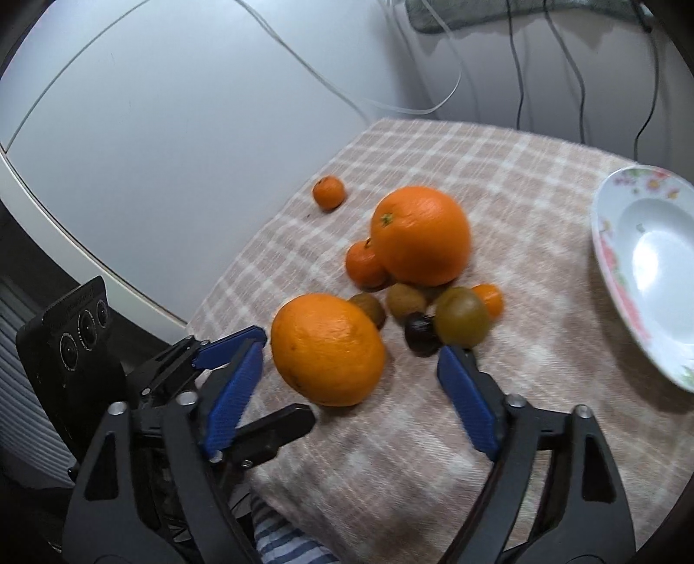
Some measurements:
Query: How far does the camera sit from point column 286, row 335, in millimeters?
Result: ~136 mm
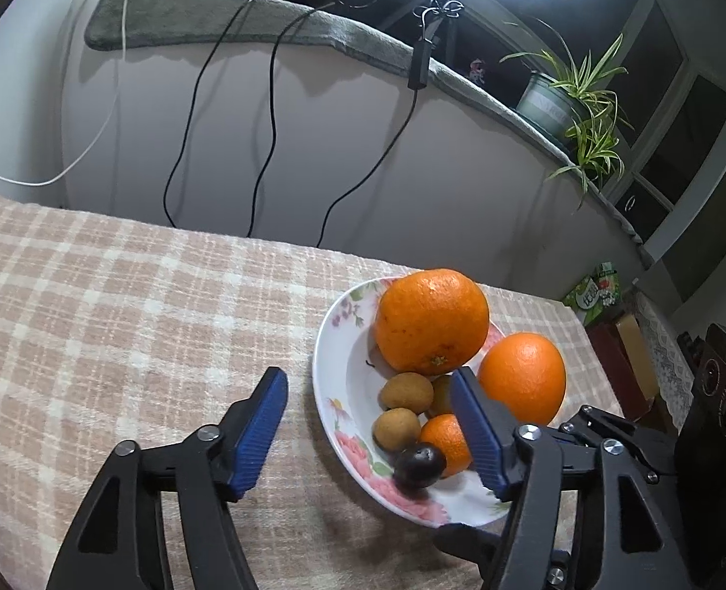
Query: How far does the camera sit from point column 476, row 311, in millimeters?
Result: ~169 mm
